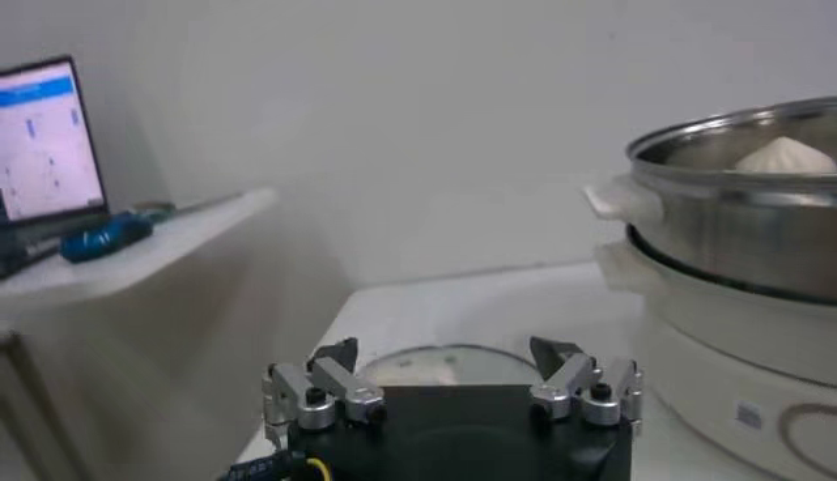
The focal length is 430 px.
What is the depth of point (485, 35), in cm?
59.8
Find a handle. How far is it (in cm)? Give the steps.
Location: (620, 199)
Opposite edges: (587, 199), (661, 199)
Apparent size = 661 - 587 = 74 px
Real size ~ 5.3 cm
Distance = focal length * real size / apparent size = 430 * 5.3 / 74 = 30.8 cm
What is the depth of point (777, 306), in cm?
25.1
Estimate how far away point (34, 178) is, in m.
0.675
